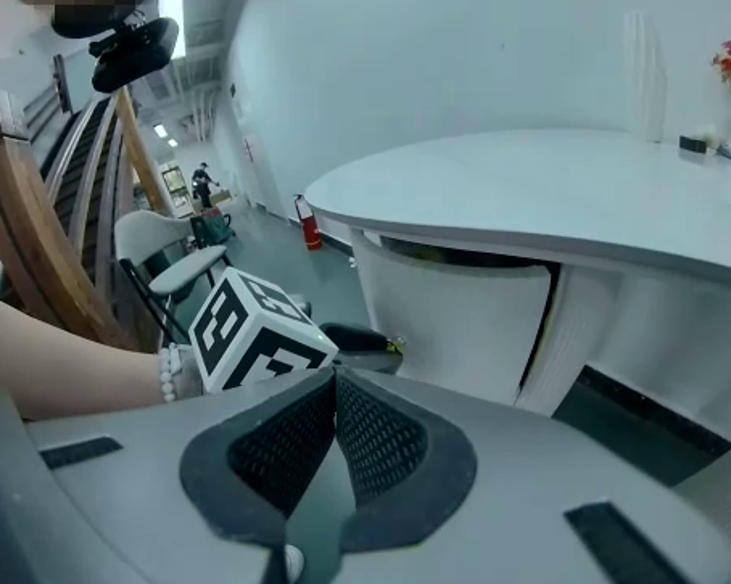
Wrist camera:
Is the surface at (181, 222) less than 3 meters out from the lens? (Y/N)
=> Y
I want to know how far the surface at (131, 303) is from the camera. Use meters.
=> 0.932 meters
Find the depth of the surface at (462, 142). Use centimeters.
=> 41.9 centimeters
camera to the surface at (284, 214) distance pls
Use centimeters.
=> 279.9 centimeters
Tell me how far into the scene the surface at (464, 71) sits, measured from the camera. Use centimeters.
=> 50.8 centimeters
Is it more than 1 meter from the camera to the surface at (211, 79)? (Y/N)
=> Y
